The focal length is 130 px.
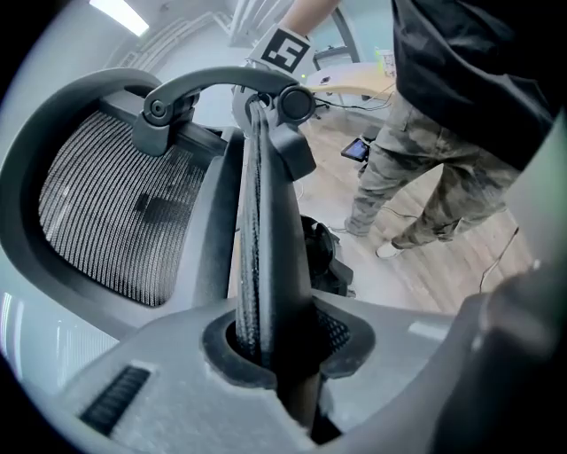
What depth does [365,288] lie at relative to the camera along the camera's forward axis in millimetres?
778

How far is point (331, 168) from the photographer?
4.360ft

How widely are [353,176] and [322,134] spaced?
3.199 ft

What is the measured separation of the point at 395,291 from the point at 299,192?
3.933 ft

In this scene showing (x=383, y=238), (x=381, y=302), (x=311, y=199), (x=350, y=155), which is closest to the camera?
(x=350, y=155)

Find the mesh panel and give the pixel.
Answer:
[116, 214]

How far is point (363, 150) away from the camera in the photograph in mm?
400

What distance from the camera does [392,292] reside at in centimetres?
67.9

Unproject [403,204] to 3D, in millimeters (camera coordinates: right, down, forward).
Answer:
(960, -176, 857)

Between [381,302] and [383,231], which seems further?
[383,231]

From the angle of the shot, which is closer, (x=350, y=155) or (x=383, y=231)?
(x=350, y=155)

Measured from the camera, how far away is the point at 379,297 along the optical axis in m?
0.707

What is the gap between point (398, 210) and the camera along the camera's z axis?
0.864m

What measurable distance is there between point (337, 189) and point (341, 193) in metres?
0.066

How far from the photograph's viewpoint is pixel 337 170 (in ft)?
4.190

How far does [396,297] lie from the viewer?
0.650 m

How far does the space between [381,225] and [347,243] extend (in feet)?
0.977

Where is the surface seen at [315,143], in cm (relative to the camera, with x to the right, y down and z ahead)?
(43.5, -113.6, 163.1)
